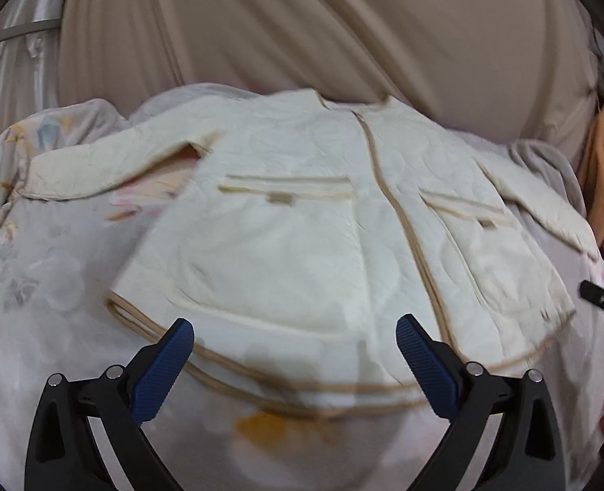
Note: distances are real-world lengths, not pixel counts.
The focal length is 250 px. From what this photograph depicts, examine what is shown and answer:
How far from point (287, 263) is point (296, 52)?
18.35 inches

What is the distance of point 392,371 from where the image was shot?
0.138 meters

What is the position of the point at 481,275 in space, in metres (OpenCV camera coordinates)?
(0.181, 0.029, 0.205)

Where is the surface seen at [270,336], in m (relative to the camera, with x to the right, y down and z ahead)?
(-0.019, 0.056, 0.149)

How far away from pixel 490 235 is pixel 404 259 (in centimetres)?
14.9

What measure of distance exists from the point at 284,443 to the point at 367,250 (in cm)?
16.7

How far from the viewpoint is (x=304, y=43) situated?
0.390 meters

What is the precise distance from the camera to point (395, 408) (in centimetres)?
12.9

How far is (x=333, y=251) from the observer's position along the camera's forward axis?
0.203m

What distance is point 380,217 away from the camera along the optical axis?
0.256 metres

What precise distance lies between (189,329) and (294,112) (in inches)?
17.75

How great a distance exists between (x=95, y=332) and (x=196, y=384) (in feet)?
0.332

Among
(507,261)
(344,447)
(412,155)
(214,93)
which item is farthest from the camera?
(214,93)

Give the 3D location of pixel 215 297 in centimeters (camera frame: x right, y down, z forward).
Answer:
(-5.9, 3.6, 16.2)

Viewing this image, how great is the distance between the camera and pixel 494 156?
1.472 ft

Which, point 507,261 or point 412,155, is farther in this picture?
point 412,155

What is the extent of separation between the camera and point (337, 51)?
15.76 inches

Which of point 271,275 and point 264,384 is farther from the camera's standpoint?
point 271,275

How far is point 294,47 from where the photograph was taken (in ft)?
1.297

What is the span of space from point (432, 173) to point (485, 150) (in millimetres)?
311

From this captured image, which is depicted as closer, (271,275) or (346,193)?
(271,275)

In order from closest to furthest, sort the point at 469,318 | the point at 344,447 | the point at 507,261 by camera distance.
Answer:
the point at 344,447 < the point at 469,318 < the point at 507,261

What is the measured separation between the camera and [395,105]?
1.507 feet
